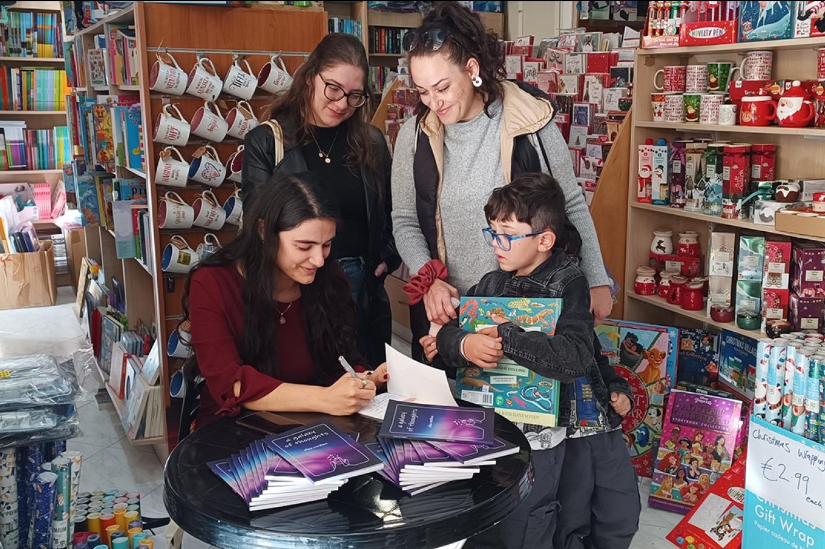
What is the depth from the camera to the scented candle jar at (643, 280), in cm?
344.3
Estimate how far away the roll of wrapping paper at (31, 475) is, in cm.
168.9
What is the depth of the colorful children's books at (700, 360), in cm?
332.2
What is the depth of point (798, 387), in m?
2.396
